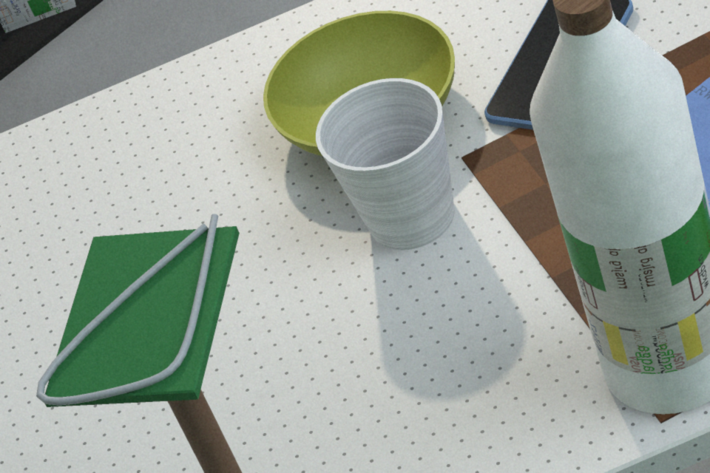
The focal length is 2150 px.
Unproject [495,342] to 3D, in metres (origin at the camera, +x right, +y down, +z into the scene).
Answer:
(0.094, 0.071, 1.430)

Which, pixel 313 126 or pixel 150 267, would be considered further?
pixel 313 126

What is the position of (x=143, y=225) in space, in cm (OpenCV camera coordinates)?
(-15.7, -0.8, 160.0)

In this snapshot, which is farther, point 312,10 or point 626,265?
point 312,10

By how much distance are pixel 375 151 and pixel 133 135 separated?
239mm

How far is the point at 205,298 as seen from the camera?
1.188 meters

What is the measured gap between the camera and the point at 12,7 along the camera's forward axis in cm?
280.3

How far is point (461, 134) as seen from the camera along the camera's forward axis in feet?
5.176

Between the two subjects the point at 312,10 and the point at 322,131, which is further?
the point at 312,10

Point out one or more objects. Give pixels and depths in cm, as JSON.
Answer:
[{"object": "bottle", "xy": [629, 205], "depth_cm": 121.7}]

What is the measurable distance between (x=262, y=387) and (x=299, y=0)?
133.4cm

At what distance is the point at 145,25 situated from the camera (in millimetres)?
2777

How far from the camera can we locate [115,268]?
1223mm

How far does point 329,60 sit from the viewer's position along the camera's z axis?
64.77 inches

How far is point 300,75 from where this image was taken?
1.636 metres

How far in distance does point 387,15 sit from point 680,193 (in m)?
0.458

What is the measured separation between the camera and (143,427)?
1461 millimetres

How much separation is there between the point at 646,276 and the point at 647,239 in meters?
0.030
